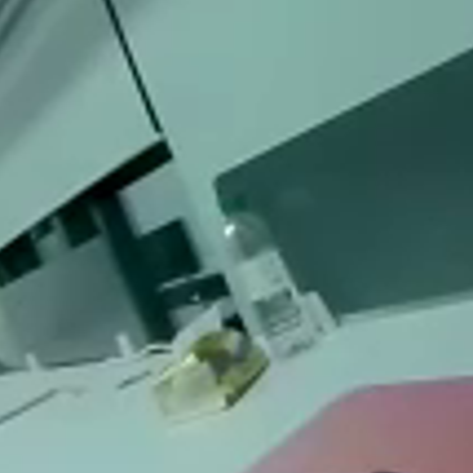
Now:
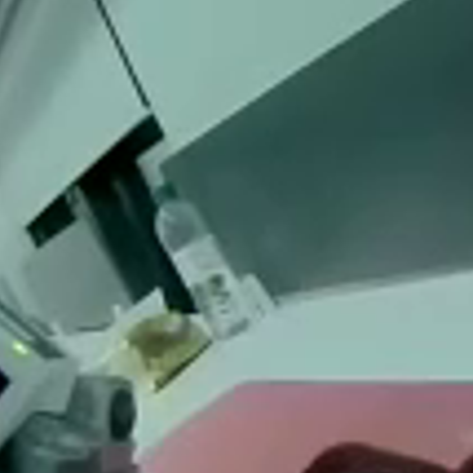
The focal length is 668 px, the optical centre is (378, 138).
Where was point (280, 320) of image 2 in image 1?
[351, 336]
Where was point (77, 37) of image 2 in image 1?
[80, 58]
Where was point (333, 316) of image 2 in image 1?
[423, 326]
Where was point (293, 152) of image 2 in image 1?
[394, 163]
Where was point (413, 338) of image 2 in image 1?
out of view
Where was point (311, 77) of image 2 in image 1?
[429, 86]
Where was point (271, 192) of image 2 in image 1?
[347, 208]
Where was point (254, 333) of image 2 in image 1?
[324, 349]
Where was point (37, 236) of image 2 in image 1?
out of view
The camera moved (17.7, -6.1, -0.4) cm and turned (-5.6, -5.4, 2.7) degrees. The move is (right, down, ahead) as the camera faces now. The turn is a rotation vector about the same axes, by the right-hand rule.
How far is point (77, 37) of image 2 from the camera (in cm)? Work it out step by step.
Match in image 1: (80, 58)
Lens distortion: too large to triangulate
Estimated depth ≈ 165.0 cm
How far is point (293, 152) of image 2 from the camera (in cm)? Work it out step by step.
Match in image 1: (394, 163)
Lens distortion: small
Without the rotation = (394, 163) rotated by (5.6, 5.4, -2.7) degrees = (457, 95)
Parallax in x = 457 - 293 = 164 px
Pixels from centre = 457 - 378 = 79 px
Depth = (focal length · move right - pixels from centre · move ahead) / parallax = (668 · 17.7 - 79 · (-0.4)) / 164 = (11823.6 - (-31.6)) / 164 = 11855.2 / 164 = 72.3 cm
